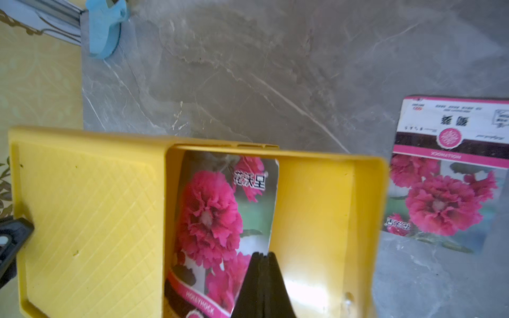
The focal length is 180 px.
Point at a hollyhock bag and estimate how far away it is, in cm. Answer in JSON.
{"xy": [449, 160], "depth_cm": 22.4}
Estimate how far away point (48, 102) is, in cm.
49.7
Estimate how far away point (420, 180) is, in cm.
23.5
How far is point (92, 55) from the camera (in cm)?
46.1
